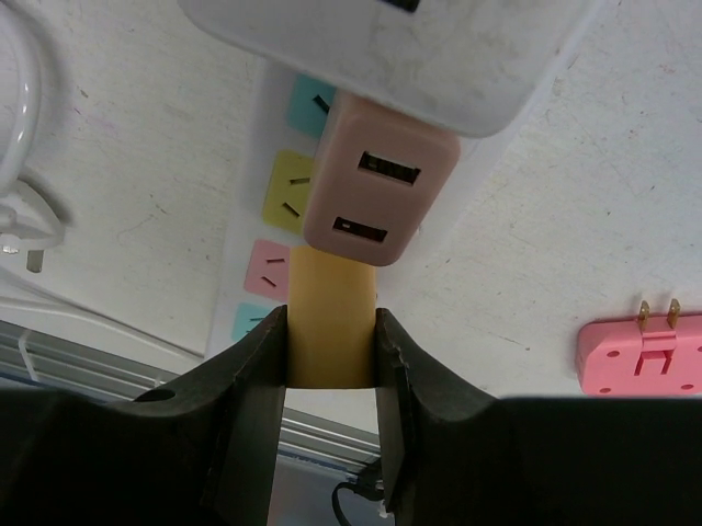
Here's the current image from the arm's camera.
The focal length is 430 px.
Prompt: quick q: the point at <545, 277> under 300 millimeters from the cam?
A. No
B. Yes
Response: B

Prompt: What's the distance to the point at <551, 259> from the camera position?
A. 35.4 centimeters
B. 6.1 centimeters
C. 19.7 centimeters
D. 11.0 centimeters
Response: C

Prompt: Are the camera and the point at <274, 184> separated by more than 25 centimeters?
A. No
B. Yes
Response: A

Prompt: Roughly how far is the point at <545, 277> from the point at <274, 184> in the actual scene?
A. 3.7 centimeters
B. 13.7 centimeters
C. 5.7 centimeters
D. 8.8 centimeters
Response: B

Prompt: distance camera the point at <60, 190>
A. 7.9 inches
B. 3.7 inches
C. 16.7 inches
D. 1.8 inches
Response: A

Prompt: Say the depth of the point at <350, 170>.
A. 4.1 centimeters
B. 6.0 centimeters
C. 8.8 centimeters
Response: C

